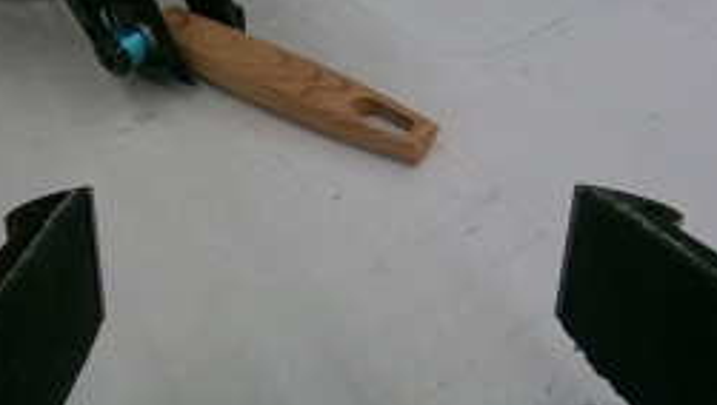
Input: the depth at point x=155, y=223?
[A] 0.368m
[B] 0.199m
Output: [B]
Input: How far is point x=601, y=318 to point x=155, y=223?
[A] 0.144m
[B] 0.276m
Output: [A]
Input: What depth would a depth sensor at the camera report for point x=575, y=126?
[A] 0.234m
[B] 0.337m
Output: [A]
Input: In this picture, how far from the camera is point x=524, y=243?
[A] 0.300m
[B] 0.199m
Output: [B]
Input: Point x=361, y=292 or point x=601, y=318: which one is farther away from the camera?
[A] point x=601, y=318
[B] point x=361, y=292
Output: [B]
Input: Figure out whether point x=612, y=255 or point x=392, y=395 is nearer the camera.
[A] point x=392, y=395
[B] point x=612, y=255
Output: [B]
